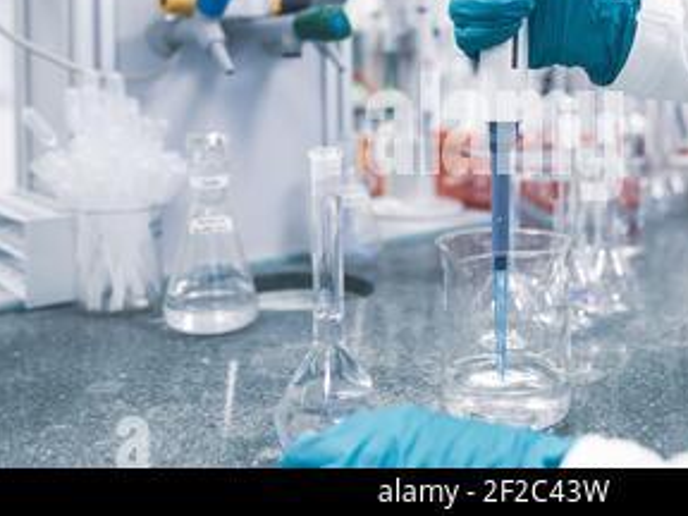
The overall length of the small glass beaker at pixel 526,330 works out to 12.1 cm.
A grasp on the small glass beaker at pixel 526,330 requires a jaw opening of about 8.0 cm.
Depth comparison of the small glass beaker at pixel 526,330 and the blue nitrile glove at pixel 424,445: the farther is the small glass beaker.
